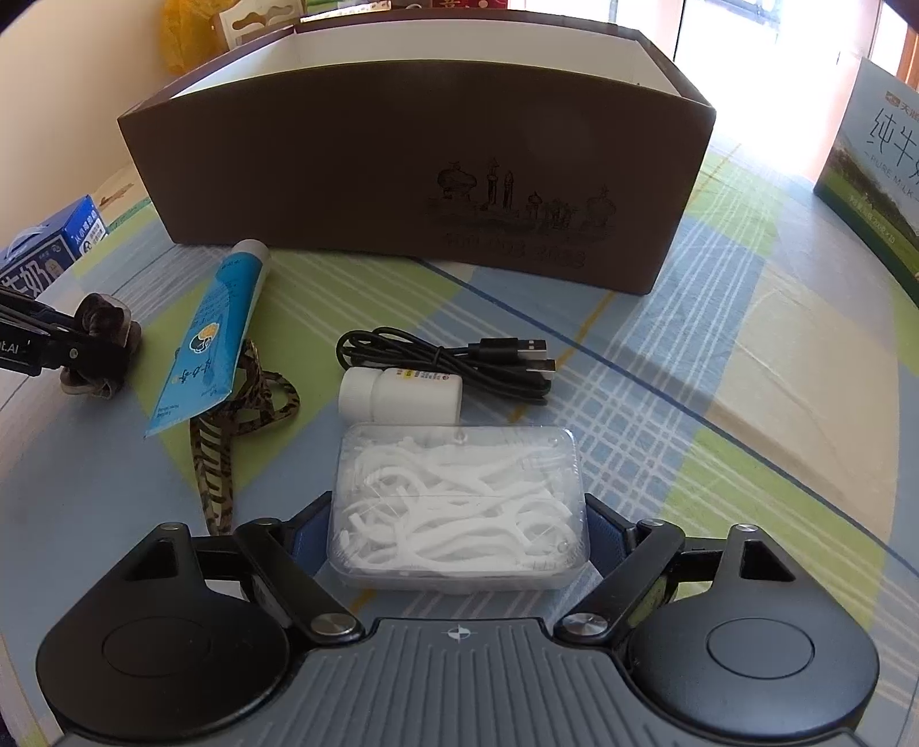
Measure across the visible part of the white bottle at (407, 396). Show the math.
Physical size ≈ 5.0 cm
Opposite edges: (338, 395), (462, 397)
Size in pixels = sqrt((462 - 338)^2 + (397 - 395)^2) = 124 px
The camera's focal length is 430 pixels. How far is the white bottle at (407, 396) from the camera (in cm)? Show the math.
Distance = focal length * physical size / size in pixels = 430 * 5.0 / 124 = 17.3 cm
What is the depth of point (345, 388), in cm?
17.0
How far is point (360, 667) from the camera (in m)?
0.048
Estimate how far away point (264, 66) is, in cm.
28.4
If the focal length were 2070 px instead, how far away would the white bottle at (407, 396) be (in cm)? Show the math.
Distance = focal length * physical size / size in pixels = 2070 * 5.0 / 124 = 83.5 cm
